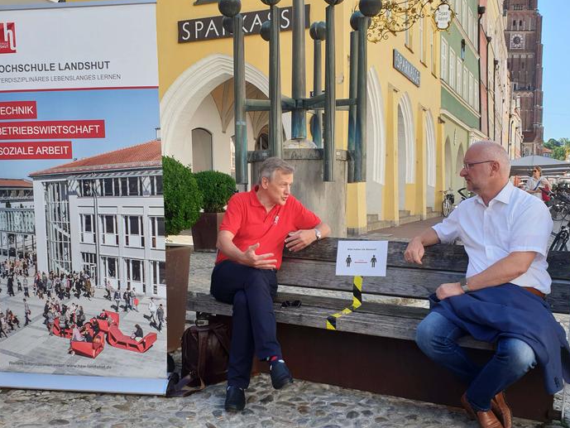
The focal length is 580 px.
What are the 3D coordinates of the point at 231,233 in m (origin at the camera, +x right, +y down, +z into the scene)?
(-0.34, 0.12, 3.66)

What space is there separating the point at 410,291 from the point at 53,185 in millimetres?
2275

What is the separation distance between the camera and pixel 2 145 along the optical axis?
363 cm

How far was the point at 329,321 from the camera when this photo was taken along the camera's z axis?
347 centimetres

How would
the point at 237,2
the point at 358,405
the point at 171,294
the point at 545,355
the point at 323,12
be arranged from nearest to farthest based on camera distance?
the point at 545,355 < the point at 358,405 < the point at 171,294 < the point at 237,2 < the point at 323,12

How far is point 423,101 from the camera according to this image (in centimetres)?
1989

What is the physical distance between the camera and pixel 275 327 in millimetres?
3548

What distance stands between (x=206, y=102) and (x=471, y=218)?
13.9m

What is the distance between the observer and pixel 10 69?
356 cm

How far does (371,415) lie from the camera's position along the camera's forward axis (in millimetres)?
3337

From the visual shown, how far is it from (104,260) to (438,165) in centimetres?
2102

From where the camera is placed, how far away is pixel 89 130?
351 centimetres

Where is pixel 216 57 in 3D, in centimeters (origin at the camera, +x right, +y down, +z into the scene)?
(-160, -364, 1351)

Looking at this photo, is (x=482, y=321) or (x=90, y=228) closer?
(x=482, y=321)

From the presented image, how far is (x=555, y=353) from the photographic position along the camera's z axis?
2.78m

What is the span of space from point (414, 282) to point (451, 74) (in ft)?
75.7

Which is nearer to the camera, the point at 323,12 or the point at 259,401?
the point at 259,401

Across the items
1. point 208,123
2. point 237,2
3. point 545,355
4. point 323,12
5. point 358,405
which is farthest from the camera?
point 208,123

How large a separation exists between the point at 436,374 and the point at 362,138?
2.69m

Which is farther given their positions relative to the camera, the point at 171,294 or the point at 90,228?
the point at 171,294

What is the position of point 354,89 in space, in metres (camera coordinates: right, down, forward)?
(0.68, -1.21, 5.62)

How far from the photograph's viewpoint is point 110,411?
3442 mm

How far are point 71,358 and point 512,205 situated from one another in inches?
109
